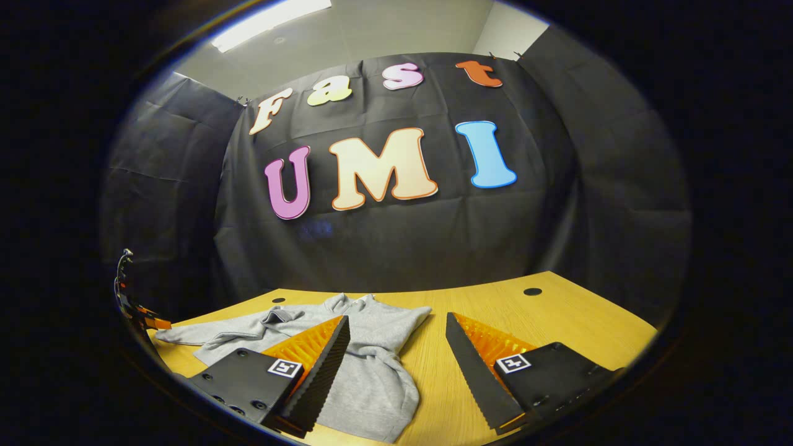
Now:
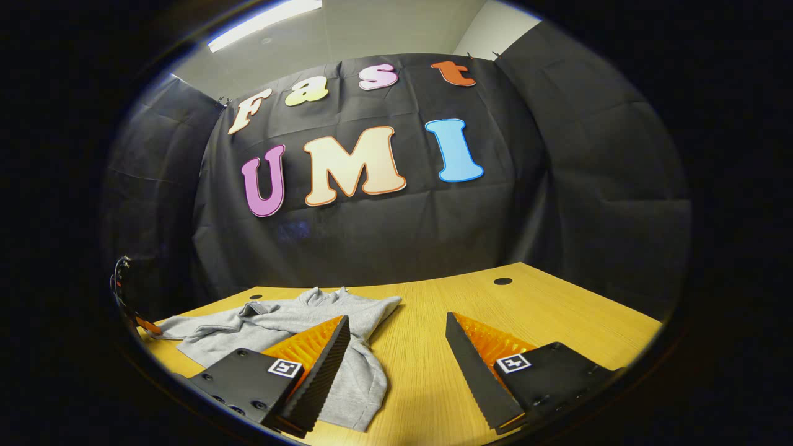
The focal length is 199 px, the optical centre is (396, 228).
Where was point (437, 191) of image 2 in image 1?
[469, 197]
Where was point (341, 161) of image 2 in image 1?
[369, 164]
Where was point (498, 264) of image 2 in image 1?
[527, 273]
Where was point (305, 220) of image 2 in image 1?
[332, 224]
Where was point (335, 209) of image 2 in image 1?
[363, 213]
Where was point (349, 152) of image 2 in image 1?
[377, 155]
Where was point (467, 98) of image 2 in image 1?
[495, 99]
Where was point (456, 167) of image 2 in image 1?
[489, 172]
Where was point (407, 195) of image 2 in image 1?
[438, 201]
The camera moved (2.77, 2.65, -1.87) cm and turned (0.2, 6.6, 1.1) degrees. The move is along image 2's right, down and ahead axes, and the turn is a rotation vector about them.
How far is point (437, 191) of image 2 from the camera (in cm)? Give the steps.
Same point in image 1: (469, 197)
Lens distortion: small
Corrected for the turn = (469, 197) rotated by (-0.2, -6.6, -1.1) degrees = (443, 198)
Shift in y = 198 - 191 = 7 px, too small to triangulate
Estimated depth: about 66.3 cm
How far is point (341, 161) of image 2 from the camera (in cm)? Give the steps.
Same point in image 1: (369, 164)
Lens distortion: too large to triangulate
Estimated depth: about 68.5 cm
